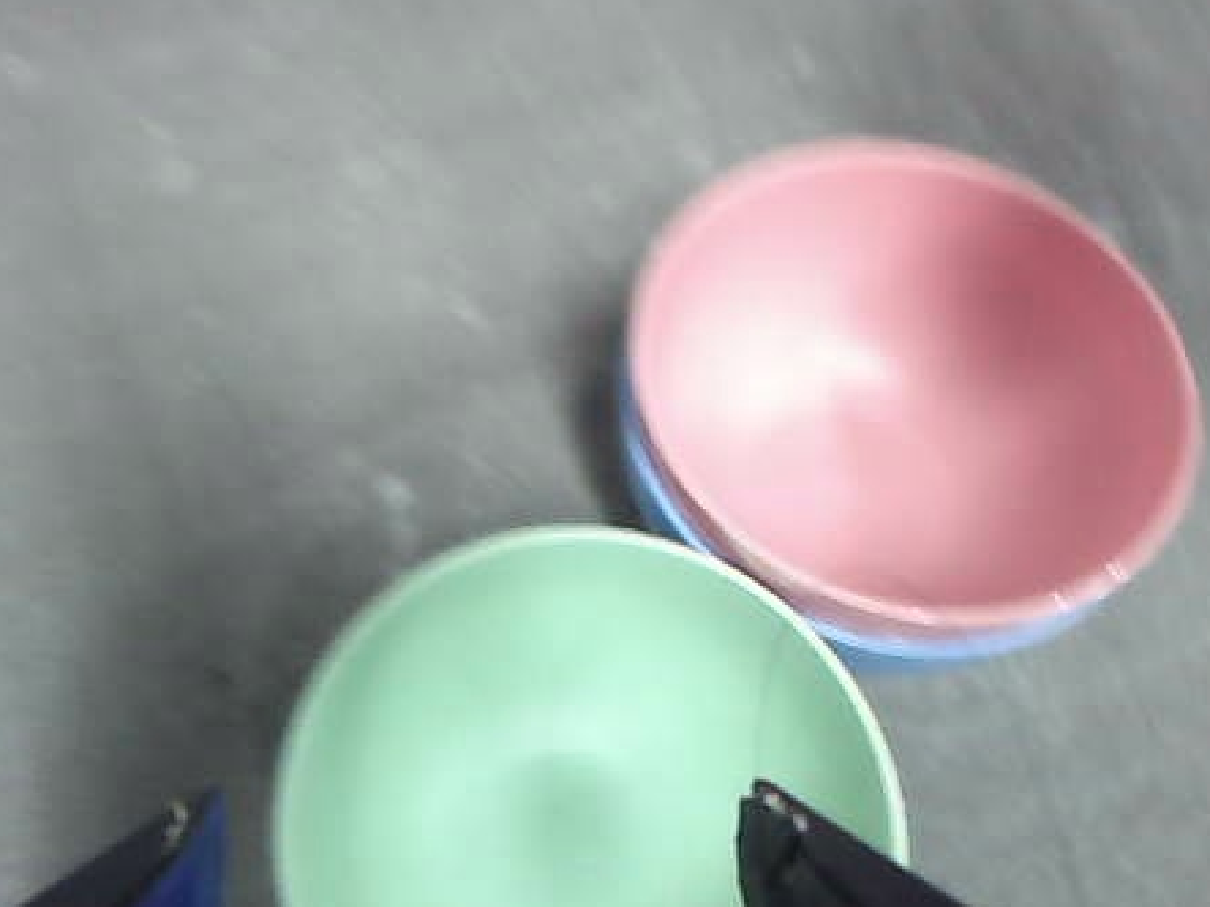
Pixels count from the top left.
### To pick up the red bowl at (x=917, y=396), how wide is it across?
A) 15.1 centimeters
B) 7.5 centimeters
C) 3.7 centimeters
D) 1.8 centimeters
A

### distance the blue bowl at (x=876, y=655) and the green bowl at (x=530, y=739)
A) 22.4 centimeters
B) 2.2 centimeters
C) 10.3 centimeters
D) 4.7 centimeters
C

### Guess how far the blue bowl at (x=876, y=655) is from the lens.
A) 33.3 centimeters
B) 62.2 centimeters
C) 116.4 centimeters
A

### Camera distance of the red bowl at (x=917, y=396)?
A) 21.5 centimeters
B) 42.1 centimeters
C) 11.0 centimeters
B

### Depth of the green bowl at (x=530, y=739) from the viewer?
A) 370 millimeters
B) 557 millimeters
A

